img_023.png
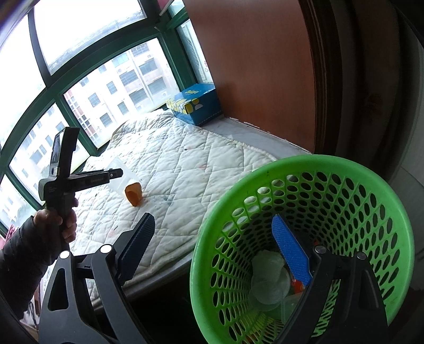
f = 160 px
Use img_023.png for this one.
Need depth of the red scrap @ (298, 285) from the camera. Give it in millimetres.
215 mm.
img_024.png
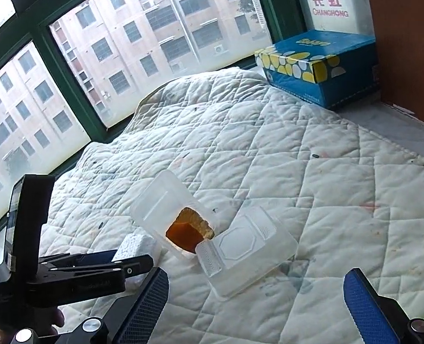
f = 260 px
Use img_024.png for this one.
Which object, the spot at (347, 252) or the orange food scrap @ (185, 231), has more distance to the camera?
The orange food scrap @ (185, 231).
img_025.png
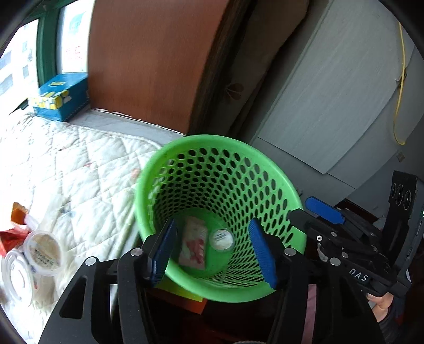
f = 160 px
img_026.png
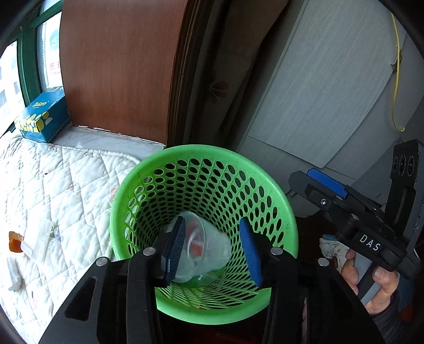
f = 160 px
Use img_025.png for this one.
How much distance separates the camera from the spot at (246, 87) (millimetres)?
525 mm.
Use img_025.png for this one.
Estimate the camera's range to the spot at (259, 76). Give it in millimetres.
485 mm.
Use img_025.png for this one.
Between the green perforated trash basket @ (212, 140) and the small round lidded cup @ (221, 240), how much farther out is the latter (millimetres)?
119 mm.
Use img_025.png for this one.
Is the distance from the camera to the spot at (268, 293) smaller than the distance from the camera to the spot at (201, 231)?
Yes.
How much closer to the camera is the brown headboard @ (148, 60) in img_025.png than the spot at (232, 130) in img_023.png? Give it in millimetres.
184 mm.
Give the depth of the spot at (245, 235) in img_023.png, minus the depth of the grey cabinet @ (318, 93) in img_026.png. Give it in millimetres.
-123 mm.
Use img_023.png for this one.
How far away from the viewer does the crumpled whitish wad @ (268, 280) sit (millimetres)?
265 mm.
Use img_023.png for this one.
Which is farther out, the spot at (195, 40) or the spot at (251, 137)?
The spot at (195, 40).
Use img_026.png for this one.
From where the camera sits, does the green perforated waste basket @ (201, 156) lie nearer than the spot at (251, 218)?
Yes.
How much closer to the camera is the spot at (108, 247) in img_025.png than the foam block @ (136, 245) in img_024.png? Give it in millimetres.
96 mm.
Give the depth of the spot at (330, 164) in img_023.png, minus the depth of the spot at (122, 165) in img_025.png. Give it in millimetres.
-79 mm.
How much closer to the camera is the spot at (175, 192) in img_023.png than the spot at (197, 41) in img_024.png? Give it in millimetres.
384 mm.
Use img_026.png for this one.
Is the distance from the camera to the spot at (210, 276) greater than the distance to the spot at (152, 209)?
Yes.
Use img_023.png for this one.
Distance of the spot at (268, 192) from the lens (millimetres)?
222 mm.
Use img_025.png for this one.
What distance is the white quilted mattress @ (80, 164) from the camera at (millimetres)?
235 mm.
